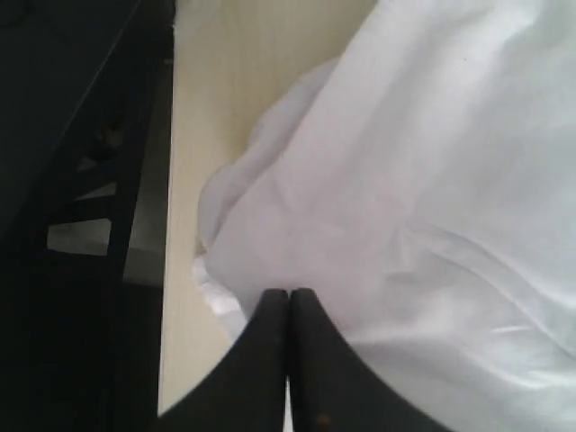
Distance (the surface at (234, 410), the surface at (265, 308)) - 3.8 centimeters
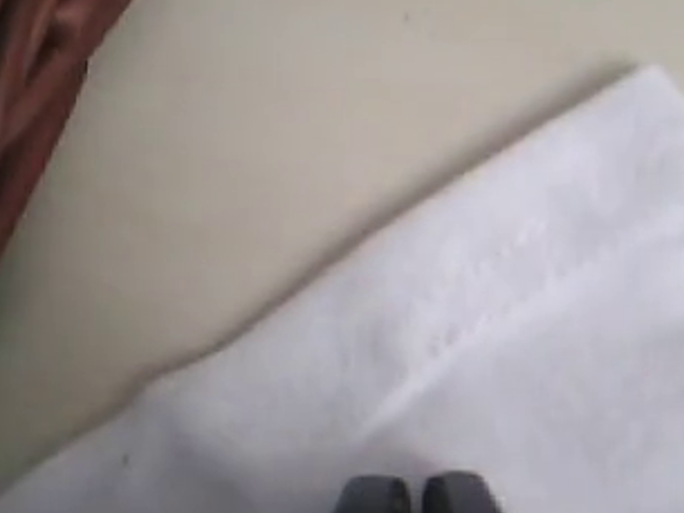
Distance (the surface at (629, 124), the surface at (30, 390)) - 7.7 centimeters
